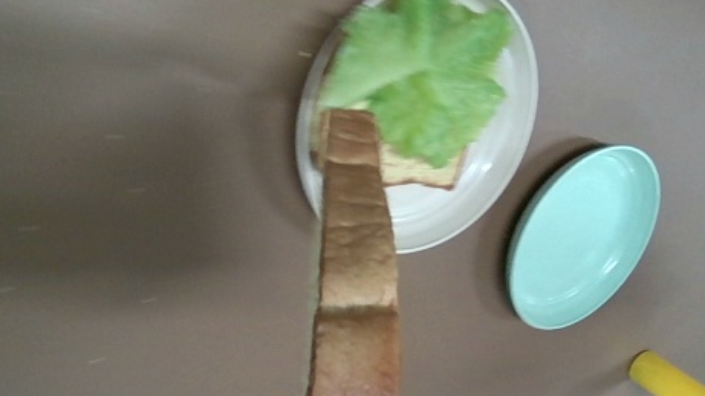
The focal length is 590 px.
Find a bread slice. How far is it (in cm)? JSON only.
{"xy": [354, 386], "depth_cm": 12.7}
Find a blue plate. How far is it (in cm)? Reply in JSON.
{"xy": [584, 231], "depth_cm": 60.8}
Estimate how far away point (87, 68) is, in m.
0.319
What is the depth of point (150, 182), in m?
0.365
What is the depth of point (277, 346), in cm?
47.7
